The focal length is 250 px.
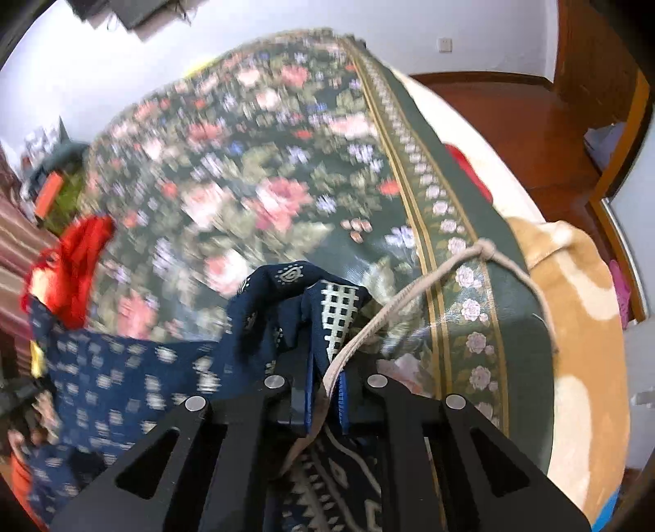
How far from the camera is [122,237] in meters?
0.218

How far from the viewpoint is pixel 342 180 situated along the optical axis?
0.647ft

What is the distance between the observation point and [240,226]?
7.61 inches

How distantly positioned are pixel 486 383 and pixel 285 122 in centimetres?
33.2

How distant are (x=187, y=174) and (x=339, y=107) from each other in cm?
20.4

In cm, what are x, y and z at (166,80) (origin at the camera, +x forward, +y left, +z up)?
(86.9, 81.7, 101.5)

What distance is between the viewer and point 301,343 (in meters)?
0.101

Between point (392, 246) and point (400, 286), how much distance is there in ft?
0.087

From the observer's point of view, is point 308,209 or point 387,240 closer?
point 387,240

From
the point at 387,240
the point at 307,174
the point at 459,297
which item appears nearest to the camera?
the point at 459,297

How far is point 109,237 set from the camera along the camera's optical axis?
0.293 m

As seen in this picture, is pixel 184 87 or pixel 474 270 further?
pixel 184 87

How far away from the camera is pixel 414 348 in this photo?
0.384 ft

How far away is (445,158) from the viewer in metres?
0.184

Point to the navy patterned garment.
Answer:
[123,368]

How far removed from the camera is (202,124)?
0.307m

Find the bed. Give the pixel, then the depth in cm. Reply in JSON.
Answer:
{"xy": [246, 164], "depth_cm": 21.3}

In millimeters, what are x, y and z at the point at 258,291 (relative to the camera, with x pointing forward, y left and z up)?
(111, 27, -10)

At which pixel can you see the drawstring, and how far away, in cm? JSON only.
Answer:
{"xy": [409, 295], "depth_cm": 11.2}

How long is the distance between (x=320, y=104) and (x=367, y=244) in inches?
9.62
